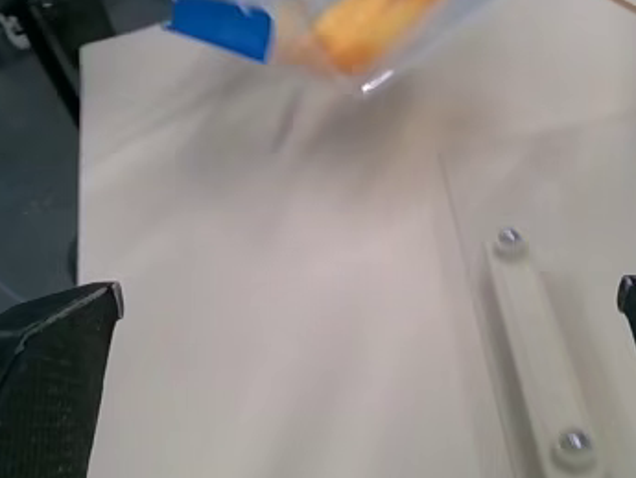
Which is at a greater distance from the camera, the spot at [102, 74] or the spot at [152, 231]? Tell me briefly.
The spot at [102, 74], by depth.
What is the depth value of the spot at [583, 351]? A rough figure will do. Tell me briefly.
I'd say 273 mm.
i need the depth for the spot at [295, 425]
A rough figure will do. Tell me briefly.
The depth is 287 mm.
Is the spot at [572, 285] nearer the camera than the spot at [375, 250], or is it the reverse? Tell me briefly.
the spot at [572, 285]
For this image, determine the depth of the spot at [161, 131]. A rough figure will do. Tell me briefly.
Depth: 511 mm.
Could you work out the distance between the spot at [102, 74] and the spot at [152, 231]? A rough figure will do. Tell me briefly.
Just about 251 mm.
